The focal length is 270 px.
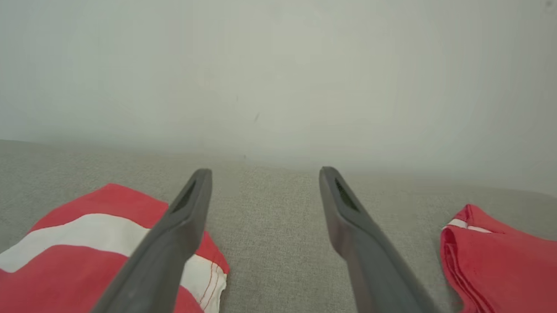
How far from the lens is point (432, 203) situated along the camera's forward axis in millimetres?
308

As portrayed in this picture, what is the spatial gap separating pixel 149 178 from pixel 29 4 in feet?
1.27

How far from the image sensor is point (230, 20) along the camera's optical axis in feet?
1.29

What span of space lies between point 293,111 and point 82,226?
33.9 cm

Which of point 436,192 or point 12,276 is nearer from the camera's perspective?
point 12,276

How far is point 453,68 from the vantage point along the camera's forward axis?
37.9 cm

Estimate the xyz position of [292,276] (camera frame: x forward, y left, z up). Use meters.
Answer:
(0.225, -0.011, -0.102)

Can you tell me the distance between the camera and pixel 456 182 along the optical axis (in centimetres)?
47.2

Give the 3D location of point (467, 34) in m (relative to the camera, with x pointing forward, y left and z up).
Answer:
(0.354, -0.245, 0.159)

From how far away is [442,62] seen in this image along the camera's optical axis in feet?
1.24

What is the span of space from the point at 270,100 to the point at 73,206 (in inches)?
12.29

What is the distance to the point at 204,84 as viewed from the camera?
45.7cm

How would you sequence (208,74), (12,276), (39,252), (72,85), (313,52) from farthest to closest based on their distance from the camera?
(72,85)
(208,74)
(313,52)
(39,252)
(12,276)

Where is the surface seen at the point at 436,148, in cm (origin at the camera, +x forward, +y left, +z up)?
(44.7, -25.9, 1.4)

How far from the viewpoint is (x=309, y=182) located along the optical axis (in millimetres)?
336

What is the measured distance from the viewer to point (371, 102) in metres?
0.42

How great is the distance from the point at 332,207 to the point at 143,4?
1.478ft

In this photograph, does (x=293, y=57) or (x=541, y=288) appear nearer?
(x=541, y=288)

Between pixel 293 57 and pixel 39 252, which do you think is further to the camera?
pixel 293 57

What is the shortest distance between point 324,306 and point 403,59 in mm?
338

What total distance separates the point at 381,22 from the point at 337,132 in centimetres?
17.1

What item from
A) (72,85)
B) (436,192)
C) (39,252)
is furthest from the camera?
(72,85)

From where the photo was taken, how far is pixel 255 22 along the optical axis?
0.39 metres
